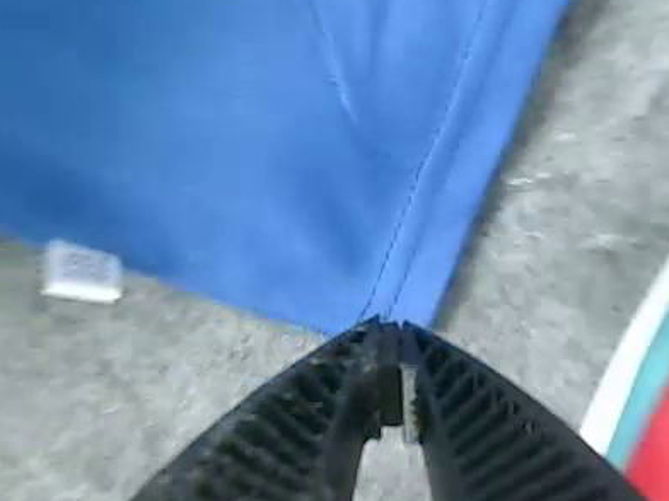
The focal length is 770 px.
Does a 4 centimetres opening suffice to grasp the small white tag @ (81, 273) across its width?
Yes.
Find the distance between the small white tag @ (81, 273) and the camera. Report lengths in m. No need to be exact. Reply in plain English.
Relative to the camera, the small white tag @ (81, 273) sits at a depth of 0.19 metres.
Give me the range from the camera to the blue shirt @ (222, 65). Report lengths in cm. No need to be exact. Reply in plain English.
The camera is separated from the blue shirt @ (222, 65) by 18 centimetres.
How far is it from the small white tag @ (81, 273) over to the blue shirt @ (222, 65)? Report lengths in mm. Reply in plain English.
The small white tag @ (81, 273) and the blue shirt @ (222, 65) sit about 63 millimetres from each other.
